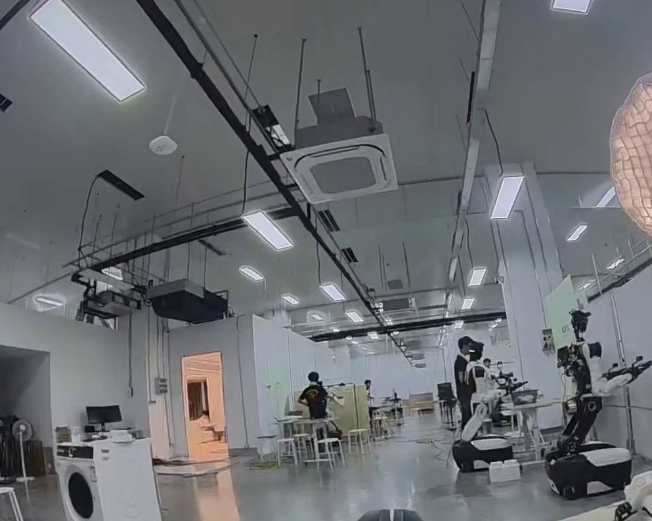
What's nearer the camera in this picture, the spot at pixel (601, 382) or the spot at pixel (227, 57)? spot at pixel (601, 382)
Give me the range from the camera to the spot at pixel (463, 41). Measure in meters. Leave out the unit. 4.30
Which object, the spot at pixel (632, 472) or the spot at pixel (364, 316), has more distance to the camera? spot at pixel (364, 316)
